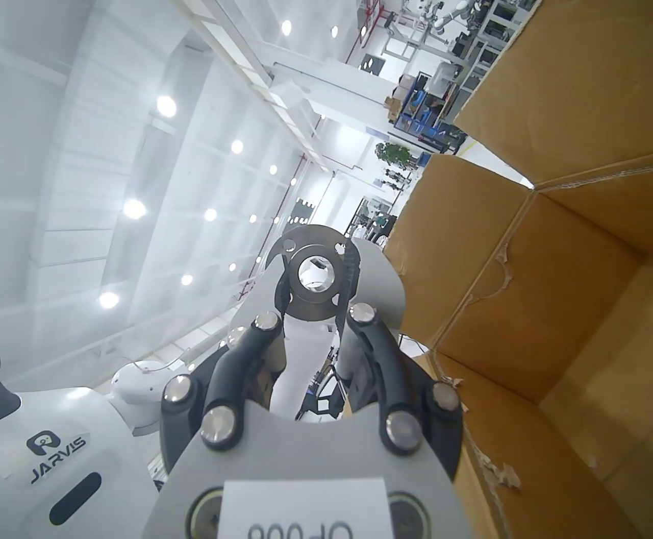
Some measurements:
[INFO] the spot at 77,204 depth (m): 2.75
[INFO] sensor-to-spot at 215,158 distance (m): 4.42
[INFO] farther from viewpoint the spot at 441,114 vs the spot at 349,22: spot at 349,22
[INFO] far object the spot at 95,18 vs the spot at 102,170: spot at 102,170
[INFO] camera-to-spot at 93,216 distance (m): 2.99
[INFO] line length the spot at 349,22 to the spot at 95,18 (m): 5.72
